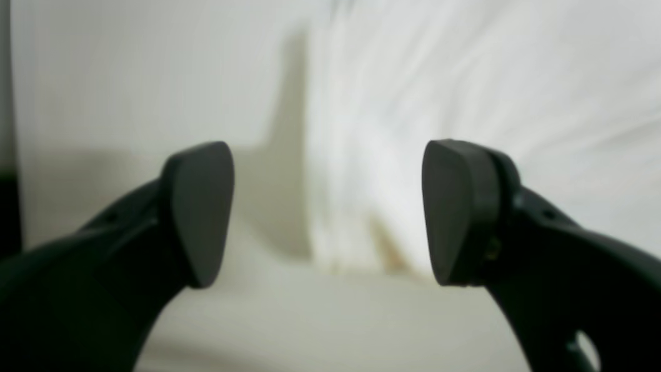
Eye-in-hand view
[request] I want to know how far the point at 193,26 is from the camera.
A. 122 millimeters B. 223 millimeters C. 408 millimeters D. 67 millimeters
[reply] B.
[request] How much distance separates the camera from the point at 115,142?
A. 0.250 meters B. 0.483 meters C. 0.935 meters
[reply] A.
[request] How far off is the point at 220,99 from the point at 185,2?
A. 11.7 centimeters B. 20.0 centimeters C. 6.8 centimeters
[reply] C.
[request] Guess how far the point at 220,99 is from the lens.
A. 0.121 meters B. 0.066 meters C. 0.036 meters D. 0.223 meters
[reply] D.
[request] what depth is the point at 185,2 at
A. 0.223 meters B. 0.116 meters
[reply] A.
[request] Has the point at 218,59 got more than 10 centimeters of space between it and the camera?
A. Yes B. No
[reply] A.
